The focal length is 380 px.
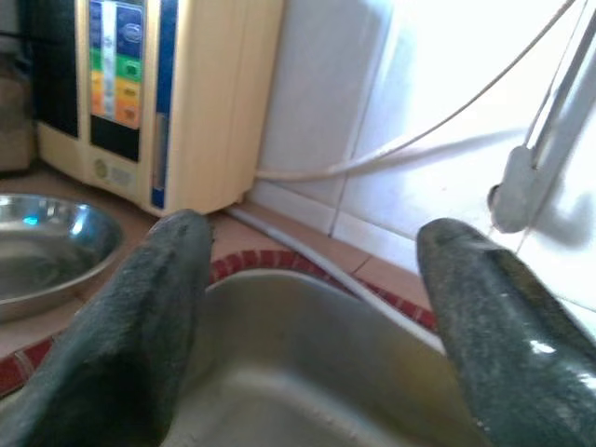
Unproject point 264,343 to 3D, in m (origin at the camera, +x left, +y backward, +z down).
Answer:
(0.033, -0.396, 0.133)

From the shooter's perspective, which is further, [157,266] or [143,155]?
[143,155]

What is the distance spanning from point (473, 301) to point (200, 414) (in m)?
0.362

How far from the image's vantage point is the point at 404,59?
374mm

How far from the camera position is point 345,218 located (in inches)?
17.32

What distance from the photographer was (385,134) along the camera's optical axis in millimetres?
397

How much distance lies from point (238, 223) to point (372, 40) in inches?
9.69

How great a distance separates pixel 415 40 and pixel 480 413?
37.6 centimetres

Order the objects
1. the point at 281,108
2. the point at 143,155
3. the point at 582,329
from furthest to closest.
1. the point at 281,108
2. the point at 143,155
3. the point at 582,329

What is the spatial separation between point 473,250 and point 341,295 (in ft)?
0.951

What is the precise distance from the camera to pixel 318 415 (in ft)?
1.256

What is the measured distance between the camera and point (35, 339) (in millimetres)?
224

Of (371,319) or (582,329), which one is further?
(371,319)

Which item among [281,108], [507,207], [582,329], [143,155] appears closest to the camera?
[582,329]

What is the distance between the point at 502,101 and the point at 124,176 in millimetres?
364

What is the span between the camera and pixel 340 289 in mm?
361

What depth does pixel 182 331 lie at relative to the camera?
73mm

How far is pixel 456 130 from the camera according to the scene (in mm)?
360

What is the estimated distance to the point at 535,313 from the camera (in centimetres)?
6.1

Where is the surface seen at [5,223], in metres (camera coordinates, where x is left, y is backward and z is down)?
(0.237, -0.301, 0.004)

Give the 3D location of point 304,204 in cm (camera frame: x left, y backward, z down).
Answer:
(-1.0, -46.2, -1.9)

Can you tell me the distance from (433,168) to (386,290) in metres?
0.134
